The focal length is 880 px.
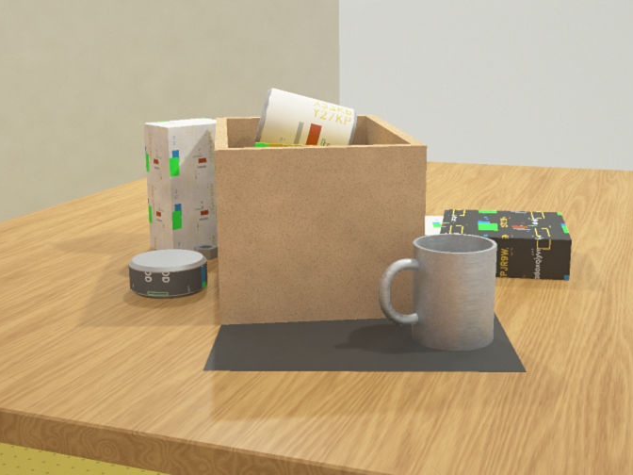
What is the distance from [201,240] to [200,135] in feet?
0.445

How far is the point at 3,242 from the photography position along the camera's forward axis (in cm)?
119.0

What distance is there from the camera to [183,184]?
43.38 inches

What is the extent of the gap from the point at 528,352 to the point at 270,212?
26.8 centimetres

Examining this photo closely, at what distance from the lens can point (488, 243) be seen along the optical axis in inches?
31.83

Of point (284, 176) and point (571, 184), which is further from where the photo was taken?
point (571, 184)

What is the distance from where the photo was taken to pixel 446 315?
776 millimetres

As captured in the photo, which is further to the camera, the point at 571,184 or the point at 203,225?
the point at 571,184

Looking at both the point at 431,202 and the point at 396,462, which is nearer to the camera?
the point at 396,462

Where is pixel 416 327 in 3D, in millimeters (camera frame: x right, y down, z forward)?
(91, 82, 801)

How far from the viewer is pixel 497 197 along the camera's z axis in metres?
1.474

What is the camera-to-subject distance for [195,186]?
43.86 inches

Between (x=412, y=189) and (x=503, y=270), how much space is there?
21.8 cm

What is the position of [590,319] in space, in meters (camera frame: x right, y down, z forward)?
(0.268, 0.080, 0.864)

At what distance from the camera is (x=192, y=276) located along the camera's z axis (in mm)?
942

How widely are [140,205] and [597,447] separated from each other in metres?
0.972

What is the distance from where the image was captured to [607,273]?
1.020m
